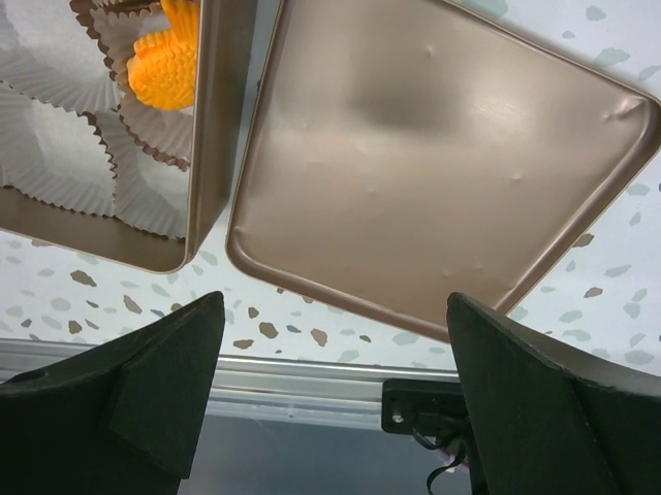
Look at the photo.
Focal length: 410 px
How much is the distance from pixel (417, 114) to pixel (62, 275)?
A: 16 cm
B: 29 cm
Answer: B
depth from camera for the tin lid seen at (434, 155)
A: 22 cm
B: 34 cm
Answer: A
Determine whether pixel (245, 271) or pixel (458, 347) is closer to the camera.
A: pixel (458, 347)
B: pixel (245, 271)
Answer: A
Between pixel (128, 84) and pixel (177, 116), what's the distance (cm)? Round it.
Answer: 3 cm.
Say the depth of pixel (177, 116).
A: 37 cm
B: 21 cm
C: 64 cm
Answer: B
how far is pixel (261, 297) from the tin lid seen at (434, 155) in real life
A: 35 cm
B: 77 cm
C: 16 cm
Answer: C
how far away is pixel (62, 275) from the camera in this shot
A: 14 cm
B: 3 cm
C: 31 cm
D: 7 cm
Answer: C
What is the depth value of pixel (128, 84)?
A: 40 cm
B: 19 cm
C: 27 cm
D: 58 cm
Answer: B
